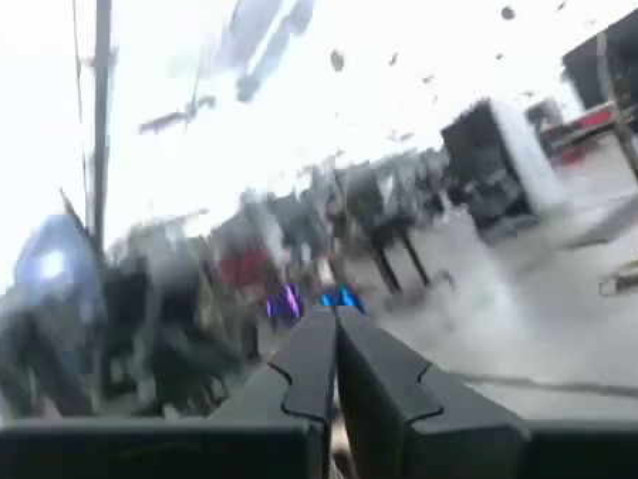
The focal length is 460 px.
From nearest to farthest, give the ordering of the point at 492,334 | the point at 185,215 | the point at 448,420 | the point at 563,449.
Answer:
1. the point at 563,449
2. the point at 448,420
3. the point at 492,334
4. the point at 185,215

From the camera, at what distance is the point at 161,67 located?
3.654 metres

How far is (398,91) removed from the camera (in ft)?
13.664

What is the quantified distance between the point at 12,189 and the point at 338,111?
277.8 centimetres

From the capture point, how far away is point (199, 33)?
12.048 feet

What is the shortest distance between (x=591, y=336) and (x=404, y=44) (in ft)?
9.639

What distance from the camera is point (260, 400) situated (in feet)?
0.203

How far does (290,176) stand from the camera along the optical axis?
4067 millimetres

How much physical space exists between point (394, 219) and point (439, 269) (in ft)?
2.024

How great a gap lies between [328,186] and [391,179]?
57.8cm

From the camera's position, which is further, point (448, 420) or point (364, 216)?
point (364, 216)

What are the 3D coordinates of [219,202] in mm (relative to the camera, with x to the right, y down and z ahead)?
(-882, -327, 3997)

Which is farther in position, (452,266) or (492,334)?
(452,266)

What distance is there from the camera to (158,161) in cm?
388.6

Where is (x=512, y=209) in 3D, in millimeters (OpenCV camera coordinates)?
(1753, -271, 4230)

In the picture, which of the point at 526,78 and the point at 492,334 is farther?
the point at 526,78

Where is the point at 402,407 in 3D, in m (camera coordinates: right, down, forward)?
(0.011, 0.023, 0.062)

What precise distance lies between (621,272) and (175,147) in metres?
3.396

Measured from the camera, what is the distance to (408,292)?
4279 mm

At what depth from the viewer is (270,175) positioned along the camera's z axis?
405.0 centimetres

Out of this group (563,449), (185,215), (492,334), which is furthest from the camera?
(185,215)

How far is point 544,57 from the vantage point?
4.235 m

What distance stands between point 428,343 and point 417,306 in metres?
0.811
